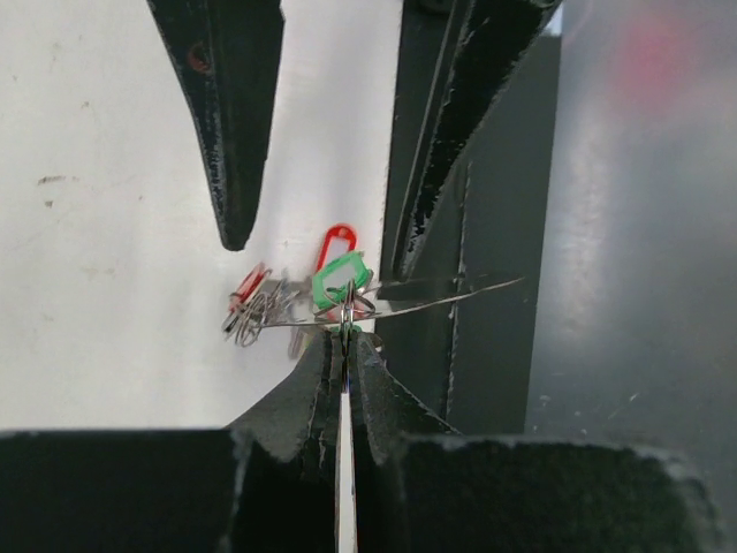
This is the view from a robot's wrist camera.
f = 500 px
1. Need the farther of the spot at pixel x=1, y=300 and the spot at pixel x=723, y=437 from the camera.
the spot at pixel x=723, y=437
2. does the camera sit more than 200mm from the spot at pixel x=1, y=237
yes
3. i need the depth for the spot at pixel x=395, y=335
375mm
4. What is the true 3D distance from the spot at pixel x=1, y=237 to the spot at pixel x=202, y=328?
147mm
